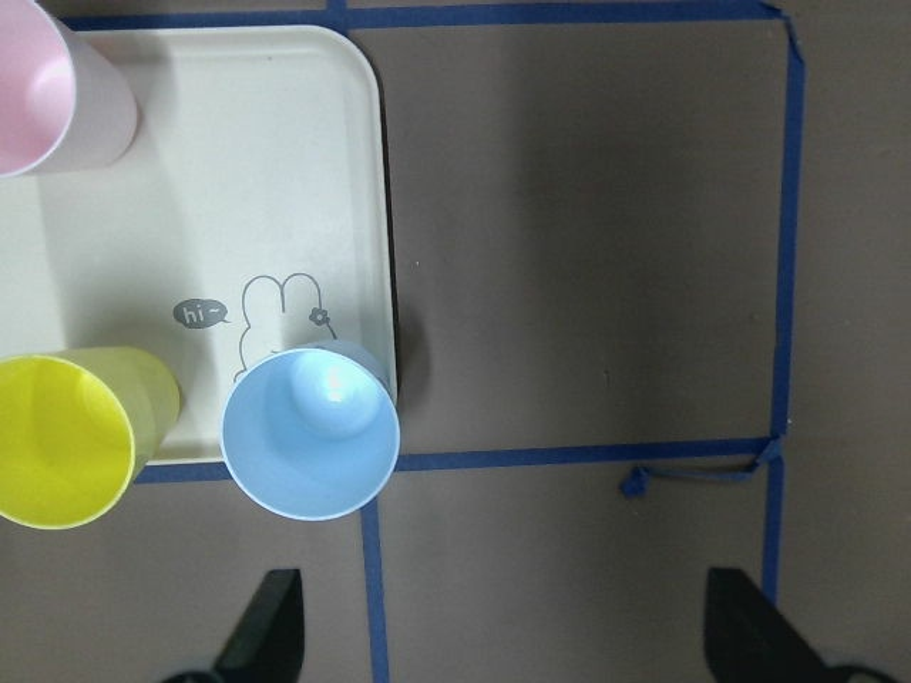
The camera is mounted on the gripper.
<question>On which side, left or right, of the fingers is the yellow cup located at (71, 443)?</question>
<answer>left</answer>
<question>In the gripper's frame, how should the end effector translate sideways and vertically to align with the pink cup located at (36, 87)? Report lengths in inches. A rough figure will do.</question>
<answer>left 9 in and up 6 in</answer>
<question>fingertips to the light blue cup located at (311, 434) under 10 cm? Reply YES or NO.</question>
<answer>NO</answer>
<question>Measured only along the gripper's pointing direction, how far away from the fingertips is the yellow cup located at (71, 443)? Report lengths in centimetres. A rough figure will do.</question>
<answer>about 17 cm</answer>
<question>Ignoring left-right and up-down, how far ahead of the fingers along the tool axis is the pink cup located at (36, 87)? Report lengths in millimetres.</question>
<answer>about 181 mm</answer>
